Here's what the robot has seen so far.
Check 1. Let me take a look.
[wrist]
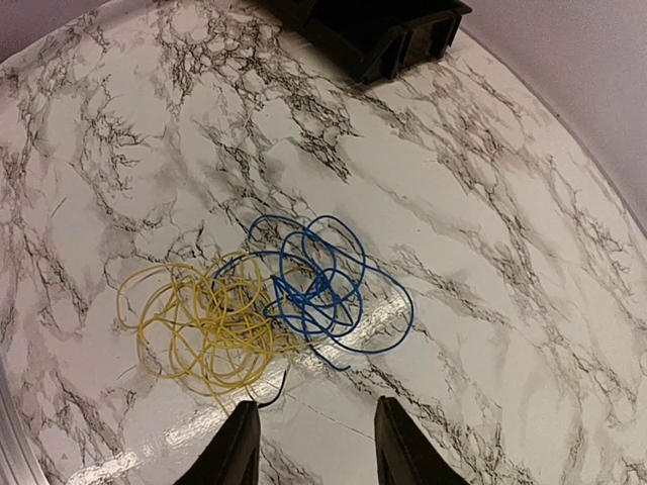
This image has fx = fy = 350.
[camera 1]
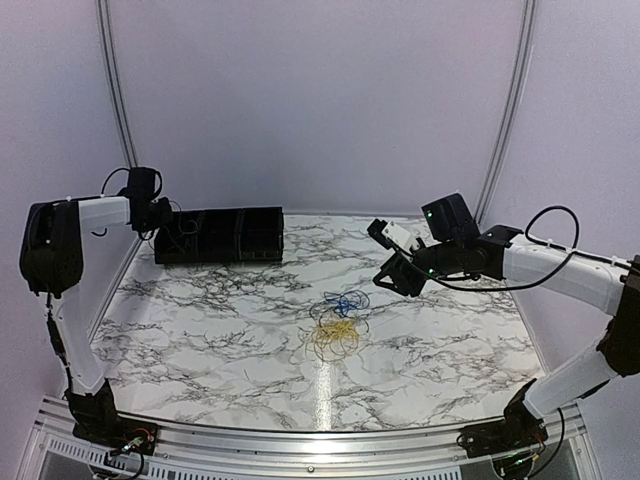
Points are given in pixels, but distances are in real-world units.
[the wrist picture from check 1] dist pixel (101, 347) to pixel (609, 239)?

53.7 cm

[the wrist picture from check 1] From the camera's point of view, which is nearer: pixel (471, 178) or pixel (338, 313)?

pixel (338, 313)

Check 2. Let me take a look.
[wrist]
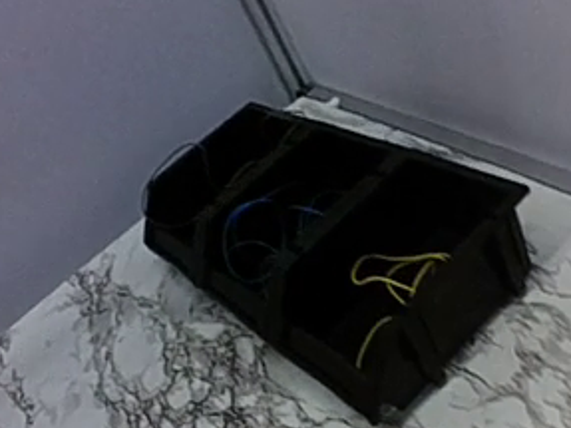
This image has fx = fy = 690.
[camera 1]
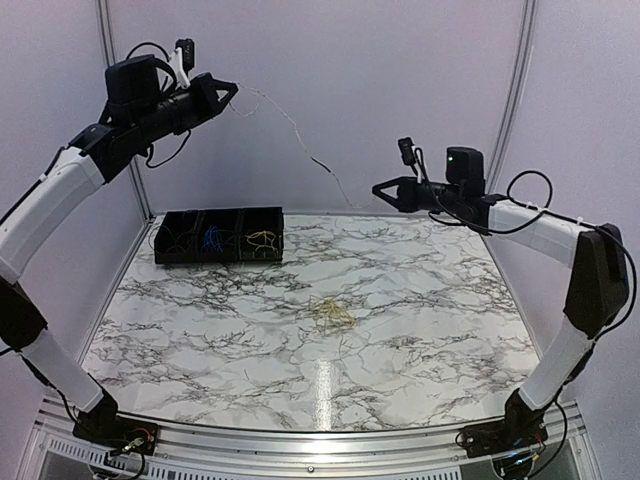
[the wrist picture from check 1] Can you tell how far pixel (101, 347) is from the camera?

24.4 cm

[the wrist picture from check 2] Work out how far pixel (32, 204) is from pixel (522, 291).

58.2 cm

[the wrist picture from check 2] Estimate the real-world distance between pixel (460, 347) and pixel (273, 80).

54.7 cm

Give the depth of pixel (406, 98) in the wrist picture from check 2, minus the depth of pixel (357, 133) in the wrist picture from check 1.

38.8 cm

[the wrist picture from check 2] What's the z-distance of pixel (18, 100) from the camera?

75.2 cm

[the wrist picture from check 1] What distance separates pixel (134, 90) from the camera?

35.2 cm

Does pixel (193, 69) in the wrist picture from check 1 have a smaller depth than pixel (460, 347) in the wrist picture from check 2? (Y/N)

Y

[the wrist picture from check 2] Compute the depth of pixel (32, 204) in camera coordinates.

79.8 cm

